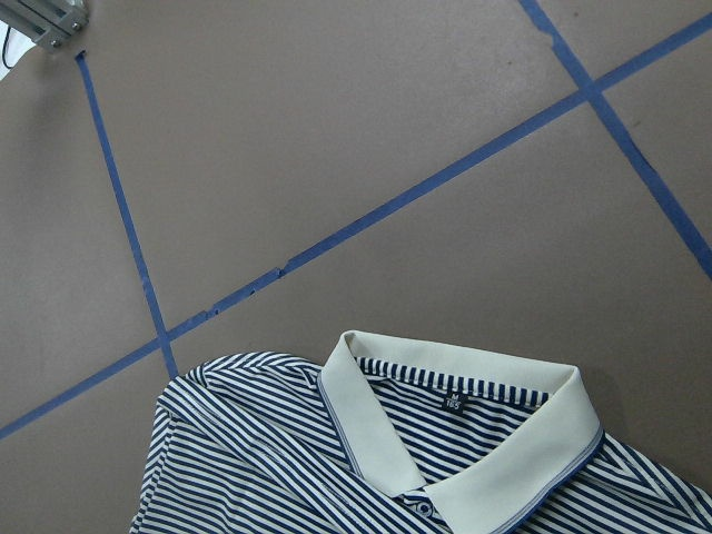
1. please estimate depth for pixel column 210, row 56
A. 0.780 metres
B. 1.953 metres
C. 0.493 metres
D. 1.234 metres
C. 0.493 metres
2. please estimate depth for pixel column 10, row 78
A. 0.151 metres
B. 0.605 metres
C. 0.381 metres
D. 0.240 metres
B. 0.605 metres
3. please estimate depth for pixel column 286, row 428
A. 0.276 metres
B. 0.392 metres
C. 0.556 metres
B. 0.392 metres
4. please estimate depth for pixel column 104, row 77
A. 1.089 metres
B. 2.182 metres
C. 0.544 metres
C. 0.544 metres
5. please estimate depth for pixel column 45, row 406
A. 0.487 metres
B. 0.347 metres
A. 0.487 metres
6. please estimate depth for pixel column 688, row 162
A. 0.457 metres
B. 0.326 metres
B. 0.326 metres
